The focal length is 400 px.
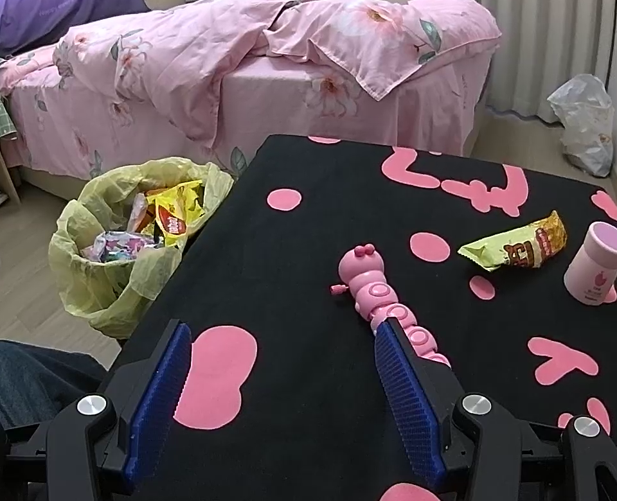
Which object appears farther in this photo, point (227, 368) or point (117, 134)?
point (117, 134)

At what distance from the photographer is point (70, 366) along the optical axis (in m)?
0.46

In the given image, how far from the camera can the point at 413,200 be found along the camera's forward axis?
1.458ft

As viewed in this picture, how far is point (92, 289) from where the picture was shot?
0.40 meters

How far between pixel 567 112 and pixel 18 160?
254.0cm

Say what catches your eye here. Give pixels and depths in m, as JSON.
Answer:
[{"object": "yellow snack wrapper", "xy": [517, 244], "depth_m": 0.339}, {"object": "pink caterpillar toy", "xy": [378, 295], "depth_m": 0.297}, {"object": "black table", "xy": [314, 247], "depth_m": 0.377}, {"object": "pink cup", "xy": [597, 264], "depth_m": 0.298}, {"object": "yellow bag", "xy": [128, 247], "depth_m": 0.453}]

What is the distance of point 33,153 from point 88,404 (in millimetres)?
1710

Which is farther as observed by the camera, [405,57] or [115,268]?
[405,57]

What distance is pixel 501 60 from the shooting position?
188.2cm

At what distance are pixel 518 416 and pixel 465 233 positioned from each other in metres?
0.21

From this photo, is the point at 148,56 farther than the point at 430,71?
Yes

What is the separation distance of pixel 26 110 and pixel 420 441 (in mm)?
1695

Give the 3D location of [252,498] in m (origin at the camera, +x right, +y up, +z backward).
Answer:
(-0.031, -0.148, -0.201)

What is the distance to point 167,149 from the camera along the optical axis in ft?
2.93

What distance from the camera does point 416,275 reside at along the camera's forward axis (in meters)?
0.35

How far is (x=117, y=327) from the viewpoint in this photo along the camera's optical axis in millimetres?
390

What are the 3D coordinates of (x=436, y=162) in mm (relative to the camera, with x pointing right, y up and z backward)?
(178, 120, -519)

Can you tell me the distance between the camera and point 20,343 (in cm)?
42.0
